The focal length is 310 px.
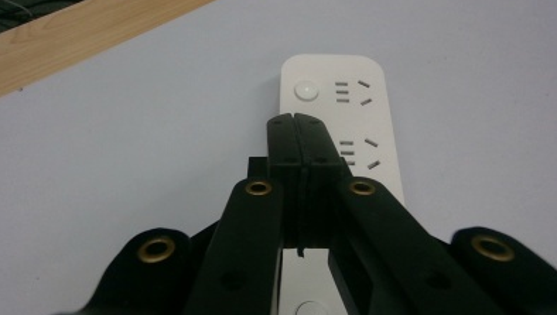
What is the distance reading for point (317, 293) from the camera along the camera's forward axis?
14.6 cm

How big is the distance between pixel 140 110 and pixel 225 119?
0.064 meters

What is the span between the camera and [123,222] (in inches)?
7.40

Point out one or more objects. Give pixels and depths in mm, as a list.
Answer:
- round button (307, 91): 193 mm
- power strip (366, 103): 191 mm

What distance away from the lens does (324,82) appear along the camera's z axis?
198mm

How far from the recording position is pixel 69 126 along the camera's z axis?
217 millimetres

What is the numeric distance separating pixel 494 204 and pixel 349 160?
103 mm

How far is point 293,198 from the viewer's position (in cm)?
8.6

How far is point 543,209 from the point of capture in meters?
0.196

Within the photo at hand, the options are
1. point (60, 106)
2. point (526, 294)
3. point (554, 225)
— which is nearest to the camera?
point (526, 294)

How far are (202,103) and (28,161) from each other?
12.4 cm

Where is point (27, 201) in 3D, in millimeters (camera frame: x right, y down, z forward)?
(-162, 28, 193)

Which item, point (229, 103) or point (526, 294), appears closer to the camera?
point (526, 294)

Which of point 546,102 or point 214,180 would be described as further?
point 546,102

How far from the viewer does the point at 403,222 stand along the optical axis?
0.066 metres

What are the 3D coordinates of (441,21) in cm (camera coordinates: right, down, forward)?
(14.2, -11.8, 26.7)

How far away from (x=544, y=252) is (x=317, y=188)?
0.608ft

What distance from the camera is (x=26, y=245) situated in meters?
0.181
